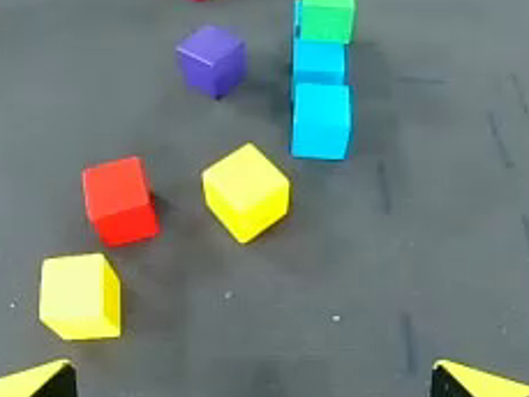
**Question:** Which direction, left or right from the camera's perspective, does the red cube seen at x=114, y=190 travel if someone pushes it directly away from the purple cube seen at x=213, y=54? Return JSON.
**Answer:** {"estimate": "left"}

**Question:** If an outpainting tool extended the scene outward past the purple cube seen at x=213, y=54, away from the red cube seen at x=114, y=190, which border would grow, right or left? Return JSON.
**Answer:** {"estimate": "right"}

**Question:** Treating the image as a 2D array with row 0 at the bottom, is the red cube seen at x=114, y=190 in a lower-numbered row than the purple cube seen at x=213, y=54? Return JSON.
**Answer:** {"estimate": "yes"}

